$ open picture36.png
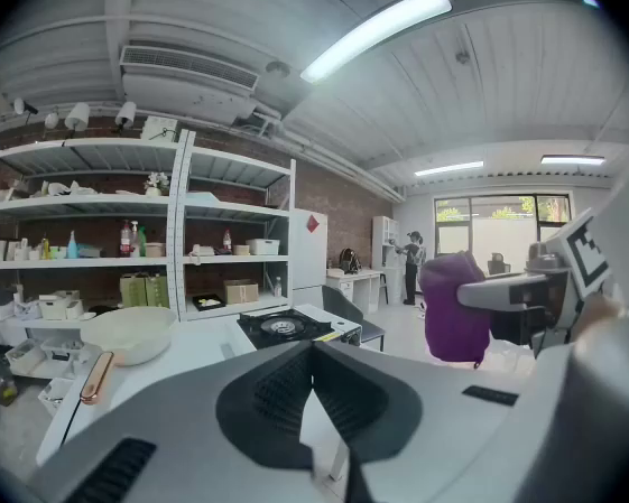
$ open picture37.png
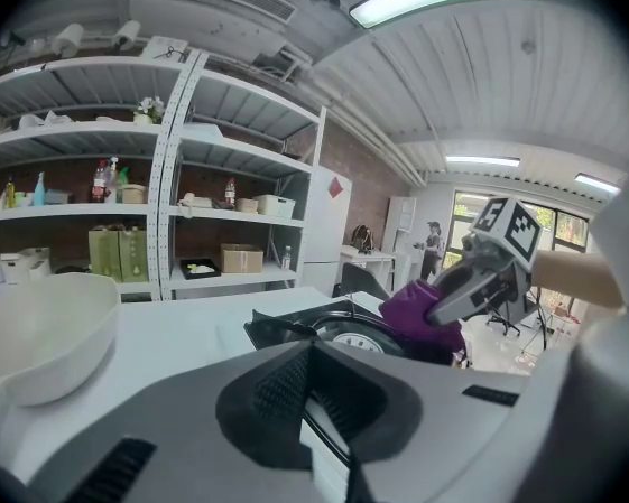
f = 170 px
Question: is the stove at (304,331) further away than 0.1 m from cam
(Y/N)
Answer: Y.

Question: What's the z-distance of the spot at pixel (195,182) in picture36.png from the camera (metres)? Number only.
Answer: 1.54

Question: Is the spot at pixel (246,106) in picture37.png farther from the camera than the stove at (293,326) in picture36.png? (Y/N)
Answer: Y.

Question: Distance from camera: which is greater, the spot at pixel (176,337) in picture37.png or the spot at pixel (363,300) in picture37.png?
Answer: spot at pixel (363,300) in picture37.png

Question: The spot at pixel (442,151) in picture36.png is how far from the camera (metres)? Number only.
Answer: 2.18

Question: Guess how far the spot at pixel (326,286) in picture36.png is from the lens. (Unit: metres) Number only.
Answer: 1.32

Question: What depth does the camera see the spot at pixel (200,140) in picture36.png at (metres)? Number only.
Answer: 1.56

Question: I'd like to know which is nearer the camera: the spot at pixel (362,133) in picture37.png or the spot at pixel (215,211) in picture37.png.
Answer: spot at pixel (215,211) in picture37.png

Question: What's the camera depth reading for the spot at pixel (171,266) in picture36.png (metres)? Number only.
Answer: 0.96

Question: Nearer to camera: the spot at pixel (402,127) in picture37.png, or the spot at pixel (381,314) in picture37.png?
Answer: spot at pixel (381,314) in picture37.png

